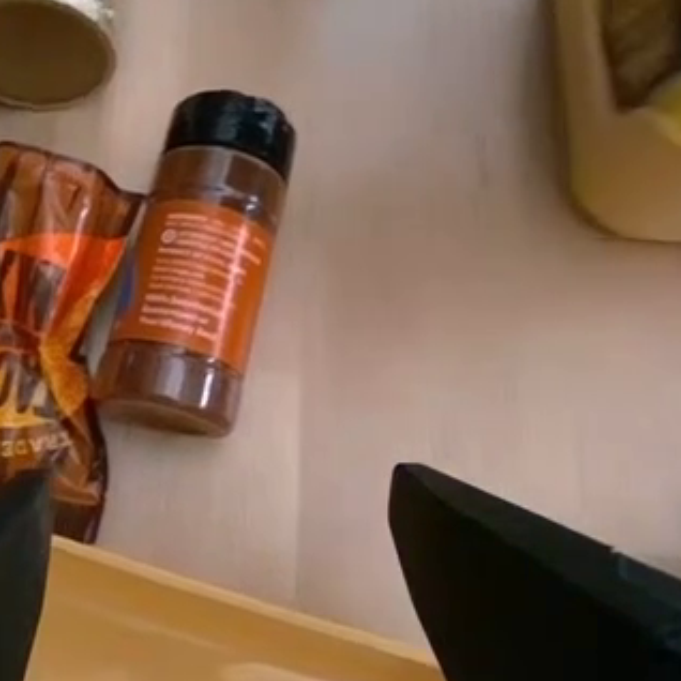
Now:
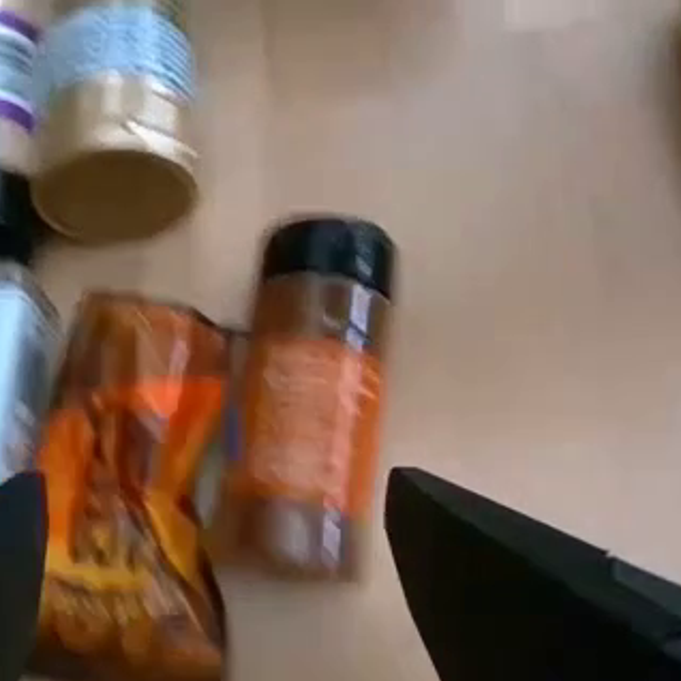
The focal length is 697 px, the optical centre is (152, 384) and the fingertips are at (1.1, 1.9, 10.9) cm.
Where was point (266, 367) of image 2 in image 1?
[164, 229]
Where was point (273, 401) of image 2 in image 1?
[167, 260]
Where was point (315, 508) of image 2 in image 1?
[198, 360]
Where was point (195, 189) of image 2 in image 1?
[112, 55]
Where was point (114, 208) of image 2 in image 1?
[31, 68]
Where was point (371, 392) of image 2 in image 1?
[258, 259]
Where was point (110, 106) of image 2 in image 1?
out of view
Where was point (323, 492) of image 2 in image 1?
[205, 344]
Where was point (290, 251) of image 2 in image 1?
[196, 120]
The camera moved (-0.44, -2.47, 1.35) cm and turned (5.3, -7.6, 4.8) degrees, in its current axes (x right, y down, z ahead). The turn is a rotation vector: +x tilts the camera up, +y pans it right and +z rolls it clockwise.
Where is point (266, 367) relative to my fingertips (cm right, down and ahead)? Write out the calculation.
Match in image 1: (164, 229)
Lens distortion: small
Corrected for the turn = (164, 229) rotated by (-5.3, 7.6, -4.8) degrees = (246, 290)
Parallax in y = 290 − 367 = -77 px
Pixels from centre = 290 − 384 = -94 px
Depth = (focal length × move down − pixels from centre × move ahead) ÷ parallax = (697 × (-2.47) − (-94) × 1.35) ÷ (-77) = (-1721.59 − (-126.9)) ÷ (-77) = -1594.69 ÷ (-77) = 20.7 cm
Right of the camera = (x − centre x) × depth ÷ focal length = (266 − 152) × 20.7 ÷ 697 = 3.4 cm
Down from the camera = (y − centre y) × depth ÷ focal length = (367 − 384) × 20.7 ÷ 697 = -0.5 cm
From the fingertips = (right, down, depth) − fingertips = (3.4, -0.5, 20.7) − (1.1, 1.9, 10.9) = (2.3, -2.4, 9.8) cm
Between the fingers? no
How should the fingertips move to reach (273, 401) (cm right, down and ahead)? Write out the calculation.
Match in image 1: (167, 260)
Lens distortion: small
Corrected for the turn = (167, 260) rotated by (-5.3, 7.6, -4.8) degrees = (252, 320)
Parallax in y = 320 − 401 = -81 px
Pixels from centre = 320 − 384 = -64 px
Depth = (focal length × move down − pixels from centre × move ahead) ÷ parallax = (697 × (-2.47) − (-64) × 1.35) ÷ (-81) = (-1721.59 − (-86.4)) ÷ (-81) = -1635.19 ÷ (-81) = 20.2 cm
Right of the camera = (x − centre x) × depth ÷ focal length = (273 − 152) × 20.2 ÷ 697 = 3.5 cm
Down from the camera = (y − centre y) × depth ÷ focal length = (401 − 384) × 20.2 ÷ 697 = 0.5 cm
From the fingertips = (right, down, depth) − fingertips = (3.5, 0.5, 20.2) − (1.1, 1.9, 10.9) = (2.4, -1.4, 9.3) cm
Between the fingers? no
